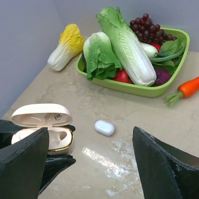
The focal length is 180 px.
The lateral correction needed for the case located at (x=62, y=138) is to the left.
